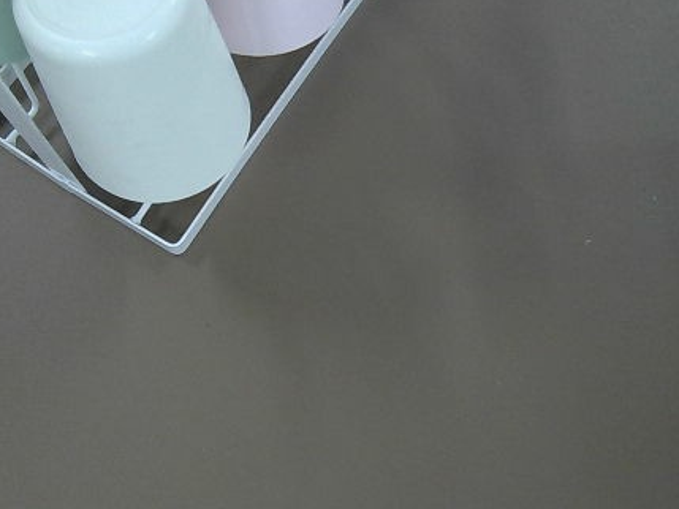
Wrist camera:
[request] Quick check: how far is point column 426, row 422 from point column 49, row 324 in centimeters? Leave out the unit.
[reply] 19.2
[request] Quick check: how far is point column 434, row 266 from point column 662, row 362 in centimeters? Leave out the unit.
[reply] 12.6
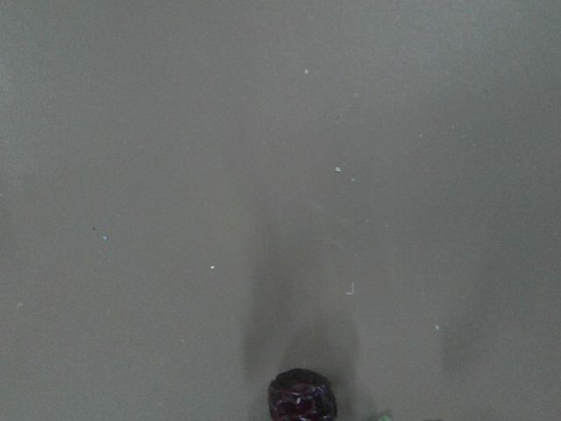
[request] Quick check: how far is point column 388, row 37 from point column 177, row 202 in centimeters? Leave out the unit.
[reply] 12.0
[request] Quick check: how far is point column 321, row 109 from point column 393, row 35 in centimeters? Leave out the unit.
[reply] 4.7
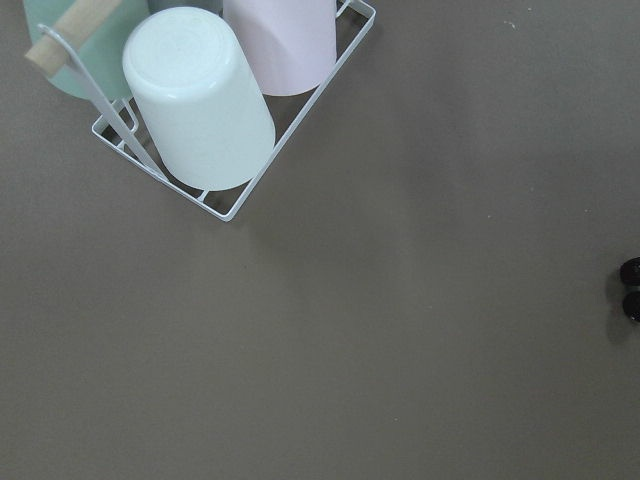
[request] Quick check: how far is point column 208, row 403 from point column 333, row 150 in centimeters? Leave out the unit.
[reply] 22.2
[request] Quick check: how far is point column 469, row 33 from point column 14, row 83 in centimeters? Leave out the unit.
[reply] 39.6
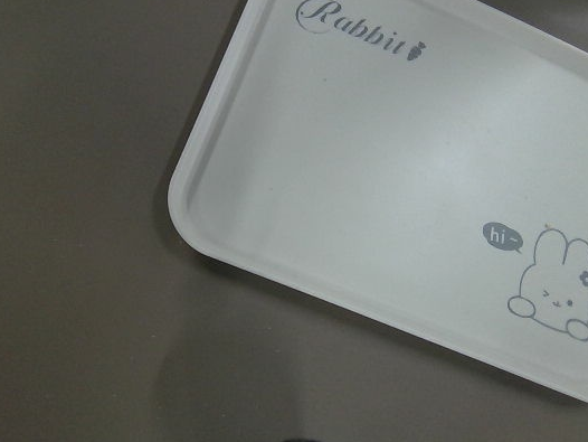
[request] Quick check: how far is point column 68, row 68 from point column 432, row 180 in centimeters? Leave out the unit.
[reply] 23.0
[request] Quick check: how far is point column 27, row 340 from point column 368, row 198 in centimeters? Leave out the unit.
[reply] 20.8
